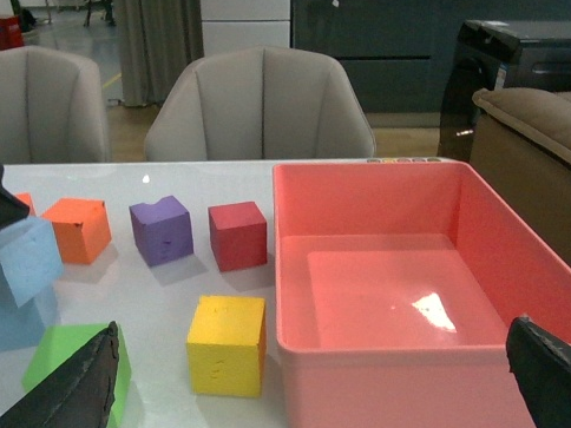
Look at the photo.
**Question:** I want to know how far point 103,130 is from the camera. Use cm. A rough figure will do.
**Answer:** approx. 100 cm

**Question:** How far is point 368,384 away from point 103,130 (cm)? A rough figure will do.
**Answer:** approx. 87 cm

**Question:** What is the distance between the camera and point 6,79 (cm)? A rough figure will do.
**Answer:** approx. 106 cm

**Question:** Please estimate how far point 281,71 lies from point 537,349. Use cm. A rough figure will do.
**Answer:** approx. 101 cm

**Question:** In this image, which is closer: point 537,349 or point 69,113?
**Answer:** point 537,349

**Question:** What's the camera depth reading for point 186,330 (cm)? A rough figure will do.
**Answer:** approx. 47 cm

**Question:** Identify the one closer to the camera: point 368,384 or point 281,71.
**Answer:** point 368,384

